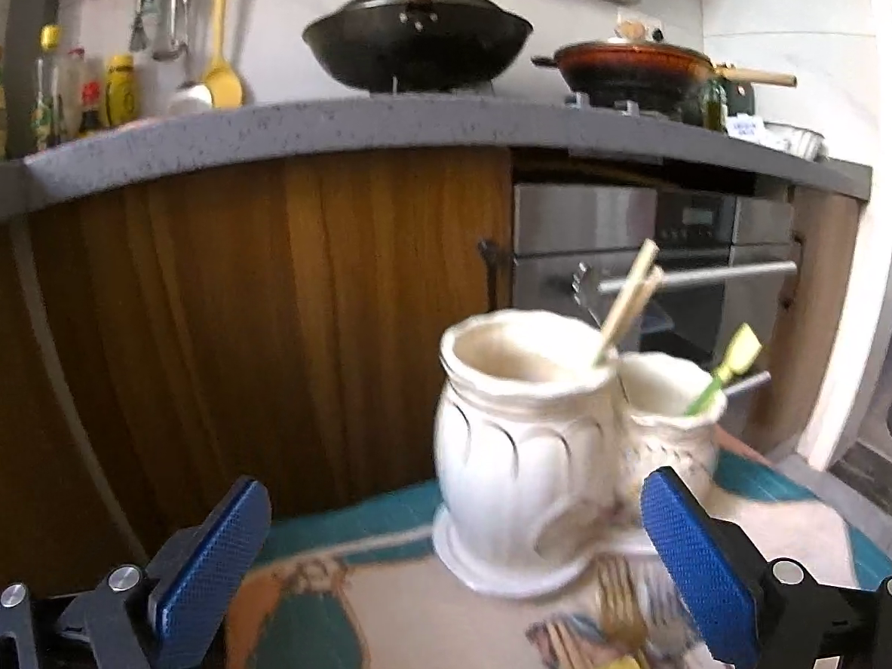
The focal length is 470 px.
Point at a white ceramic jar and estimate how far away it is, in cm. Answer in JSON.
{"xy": [525, 416], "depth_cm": 19.3}
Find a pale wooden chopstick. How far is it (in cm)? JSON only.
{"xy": [576, 668], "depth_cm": 20.3}
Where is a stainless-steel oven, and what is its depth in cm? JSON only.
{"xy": [722, 250], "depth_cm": 59.9}
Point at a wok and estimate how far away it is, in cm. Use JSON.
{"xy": [417, 35], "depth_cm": 49.8}
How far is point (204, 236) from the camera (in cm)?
34.2
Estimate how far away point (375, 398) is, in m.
0.468
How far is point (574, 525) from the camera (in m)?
0.219
